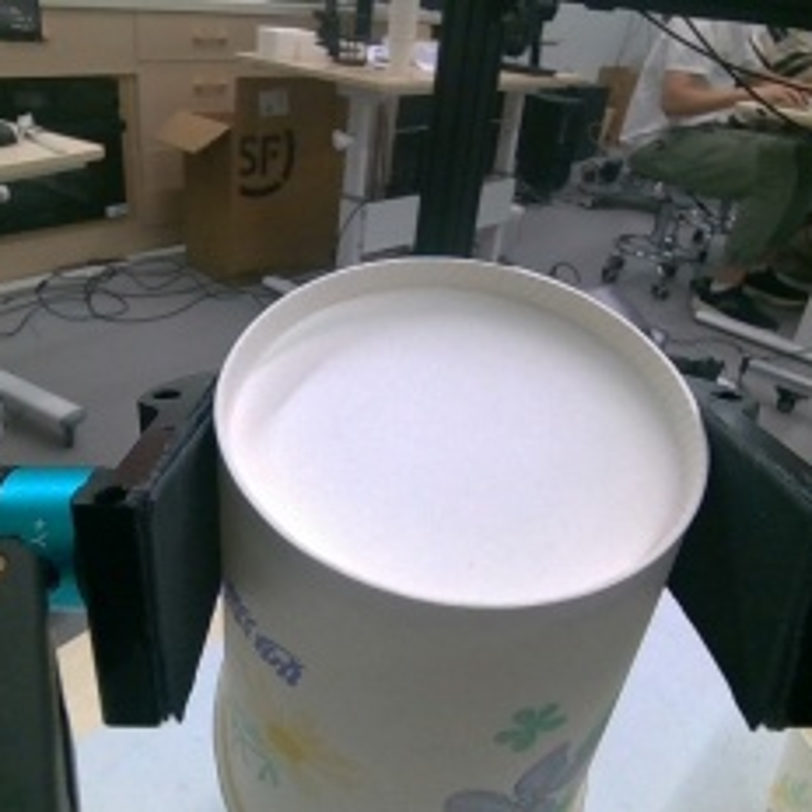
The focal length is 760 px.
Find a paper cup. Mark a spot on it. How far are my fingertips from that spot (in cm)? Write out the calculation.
Where the fingertips would meet: at (436, 469), depth ≈ 11.4 cm
Paper cup: at (460, 435), depth ≈ 9.2 cm
Forward = object depth − fingertip depth = 9.2 − 11.4 = -2.2 cm
Right of the fingertips ≈ 0.1 cm
Down from the fingertips ≈ -0.5 cm
Straight-line distance = √(forward² + right² + down²) = √((-2.2)² + 0.1² + (-0.5)²) = 2.3 cm
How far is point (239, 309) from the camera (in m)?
2.416
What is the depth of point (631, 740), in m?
0.407
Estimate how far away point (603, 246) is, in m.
3.170
